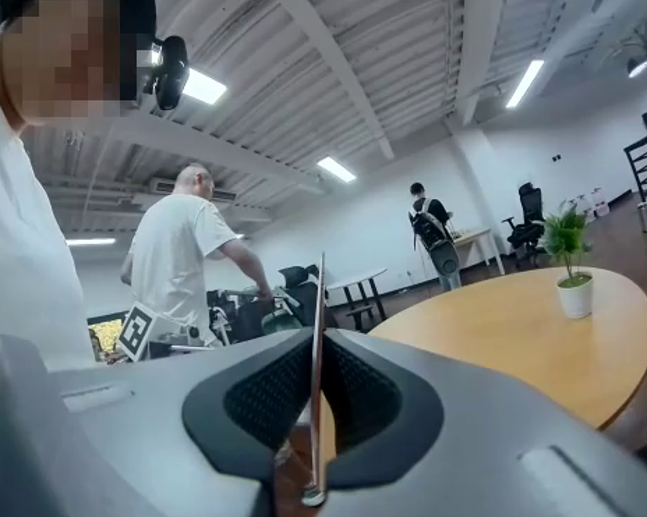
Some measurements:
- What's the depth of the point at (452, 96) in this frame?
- 260.7 cm
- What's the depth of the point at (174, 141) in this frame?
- 170.1 cm
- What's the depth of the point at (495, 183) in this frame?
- 303.9 cm
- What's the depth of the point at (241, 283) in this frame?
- 508.2 cm
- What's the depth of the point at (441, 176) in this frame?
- 355.9 cm
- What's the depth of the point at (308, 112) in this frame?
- 229.6 cm
